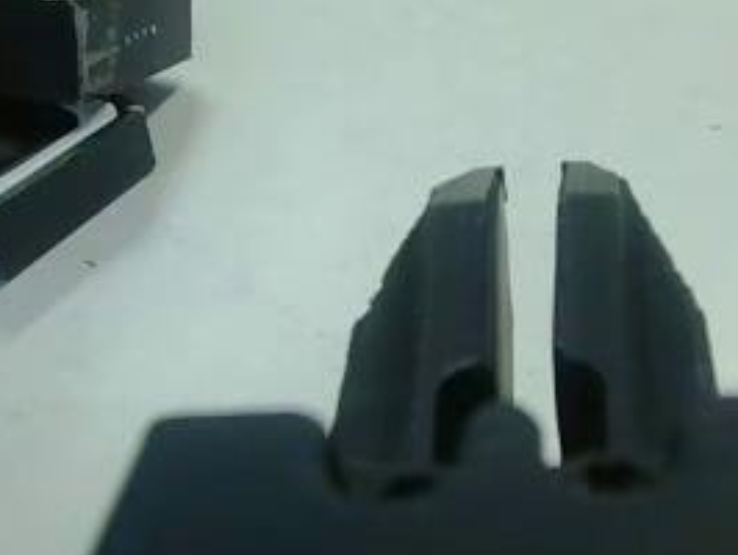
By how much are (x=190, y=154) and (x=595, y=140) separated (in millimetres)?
119

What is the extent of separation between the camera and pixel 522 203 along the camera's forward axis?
0.230 metres

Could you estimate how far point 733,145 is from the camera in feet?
0.818

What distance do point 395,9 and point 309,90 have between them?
54 millimetres

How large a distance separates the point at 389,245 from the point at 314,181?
0.099 ft

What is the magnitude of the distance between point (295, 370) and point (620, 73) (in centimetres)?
15.5

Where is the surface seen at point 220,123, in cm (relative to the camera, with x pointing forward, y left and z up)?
(24.6, 4.2, 4.5)

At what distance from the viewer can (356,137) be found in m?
0.245

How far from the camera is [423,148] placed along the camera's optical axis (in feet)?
0.799

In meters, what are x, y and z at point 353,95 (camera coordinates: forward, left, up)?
(0.257, 0.005, 0.056)

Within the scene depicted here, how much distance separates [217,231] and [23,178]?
0.146ft

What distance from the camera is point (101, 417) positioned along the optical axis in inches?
7.44

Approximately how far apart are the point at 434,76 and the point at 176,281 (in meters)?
0.107

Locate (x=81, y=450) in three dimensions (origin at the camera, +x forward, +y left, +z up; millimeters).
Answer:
(184, 57, -35)

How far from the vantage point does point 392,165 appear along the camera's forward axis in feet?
0.783

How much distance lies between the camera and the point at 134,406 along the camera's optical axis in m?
0.191

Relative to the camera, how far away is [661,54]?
0.912 feet

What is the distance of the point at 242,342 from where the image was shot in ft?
0.660
